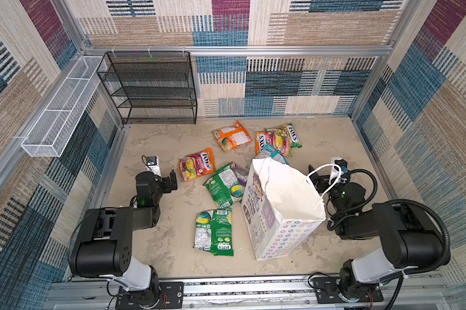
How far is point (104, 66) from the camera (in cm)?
94.9
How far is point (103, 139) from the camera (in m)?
1.120
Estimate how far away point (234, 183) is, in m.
0.938
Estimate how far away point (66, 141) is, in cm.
70.5
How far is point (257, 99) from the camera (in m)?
1.206
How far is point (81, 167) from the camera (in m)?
0.940
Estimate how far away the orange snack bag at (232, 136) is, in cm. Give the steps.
Real size ≈ 14.1 cm
Edges: (218, 142), (246, 130)
Size in the image = √((246 − 218)² + (142 − 130)²) = 30 px
Focal length ≈ 240 px
Depth = focal length × real size ÷ size in the image = 240 × 14.1 ÷ 30 = 112.8 cm
